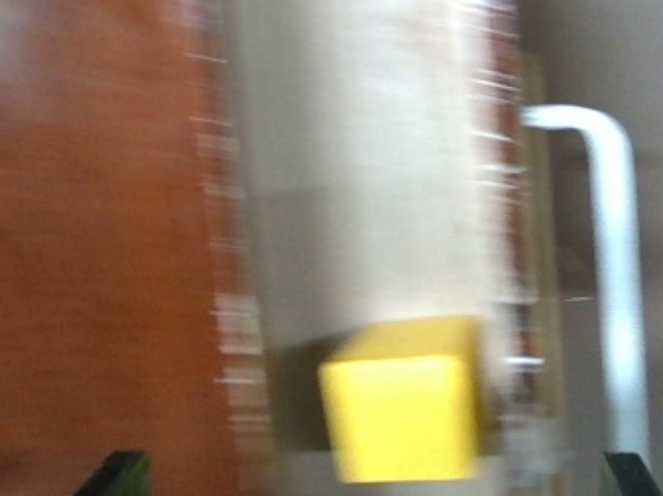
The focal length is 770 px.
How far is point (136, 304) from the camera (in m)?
0.26
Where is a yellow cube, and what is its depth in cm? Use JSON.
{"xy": [400, 384], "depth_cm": 27.9}
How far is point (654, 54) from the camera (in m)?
0.40
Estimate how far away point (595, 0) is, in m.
0.41
